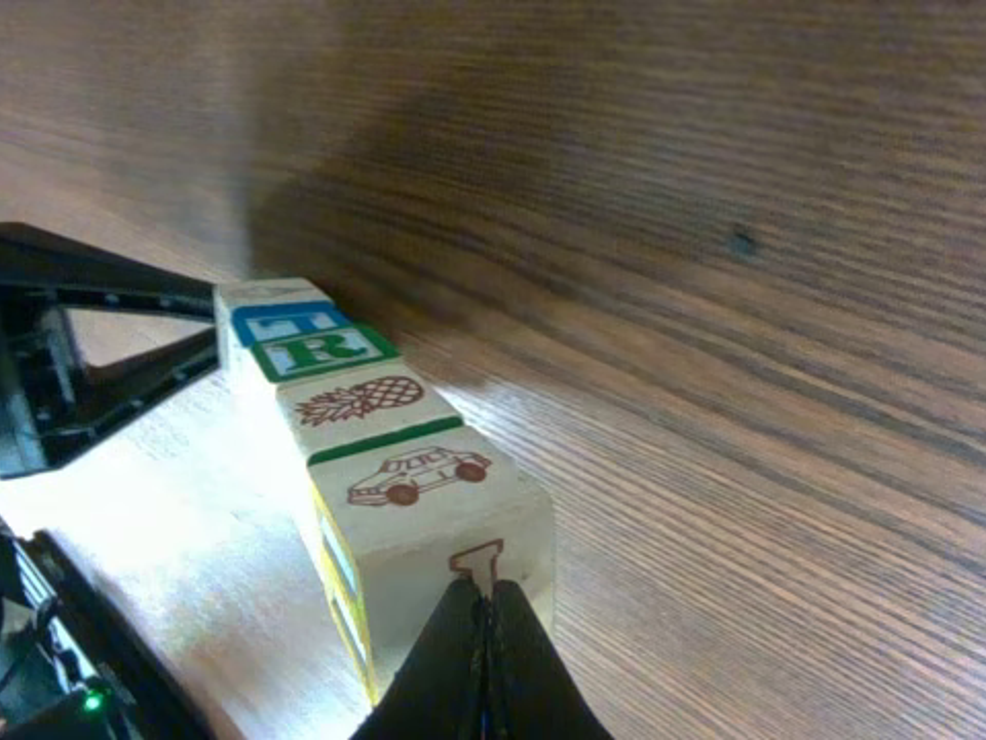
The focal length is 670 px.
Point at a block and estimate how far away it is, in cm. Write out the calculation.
Pixel: (368, 408)
Edge pixels: (291, 426), (432, 390)
Span in pixels = √((432 - 291)² + (426 - 390)²) = 146 px
Physical span ≈ 2.8 cm
Distance from the camera = focal length × physical span / span in pixels = 670 × 2.8 / 146 = 12.8 cm
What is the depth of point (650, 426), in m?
0.151
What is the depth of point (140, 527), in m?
0.391
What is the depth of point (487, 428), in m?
0.185
